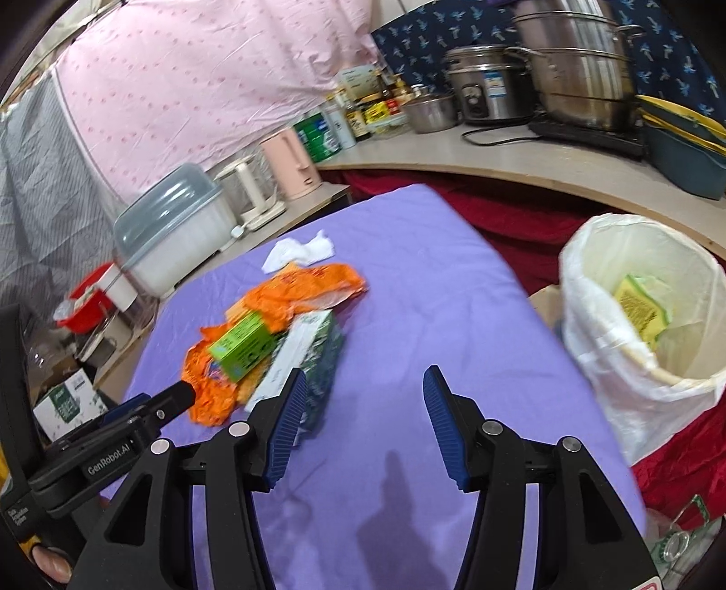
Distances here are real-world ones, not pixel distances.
The spot at pixel (x=279, y=315) and the spot at pixel (x=498, y=397) sit about 215 millimetres from each other.
The distance from the camera to the spot at pixel (x=498, y=397) comes out to 198 millimetres.
Of the spot at pixel (x=279, y=315) and the spot at pixel (x=350, y=472), nearest the camera position is the spot at pixel (x=350, y=472).
A straight line from the spot at pixel (x=350, y=472) to the spot at pixel (x=226, y=227) would be 796 millimetres long.
